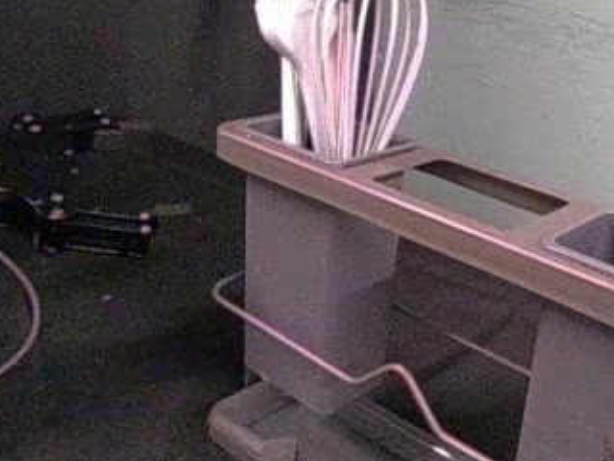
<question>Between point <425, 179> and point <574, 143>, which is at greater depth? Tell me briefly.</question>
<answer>Of point <425, 179> and point <574, 143>, the more distant from the viewpoint is point <574, 143>.</answer>
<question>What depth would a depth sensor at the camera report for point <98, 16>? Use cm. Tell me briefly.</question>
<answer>In this image, the depth of point <98, 16> is roughly 85.4 cm.</answer>
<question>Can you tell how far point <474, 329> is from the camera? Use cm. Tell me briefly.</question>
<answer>From the lens, point <474, 329> is about 50.3 cm away.</answer>
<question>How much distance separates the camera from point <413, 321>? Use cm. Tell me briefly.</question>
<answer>The depth of point <413, 321> is 51.4 cm.</answer>
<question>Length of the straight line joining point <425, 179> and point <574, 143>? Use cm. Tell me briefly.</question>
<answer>The Euclidean distance from point <425, 179> to point <574, 143> measures 59.6 cm.</answer>
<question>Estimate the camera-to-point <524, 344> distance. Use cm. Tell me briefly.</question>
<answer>From where the picture was taken, point <524, 344> is about 48.7 cm away.</answer>
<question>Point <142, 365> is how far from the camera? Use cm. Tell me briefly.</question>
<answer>Looking through the camera, point <142, 365> is about 45.0 cm away.</answer>
